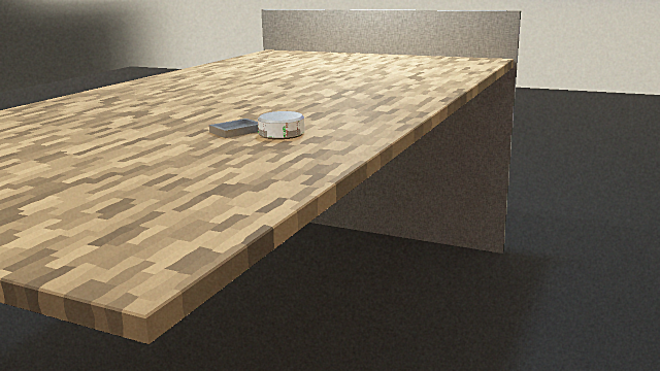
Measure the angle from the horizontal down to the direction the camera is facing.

Roughly 19°

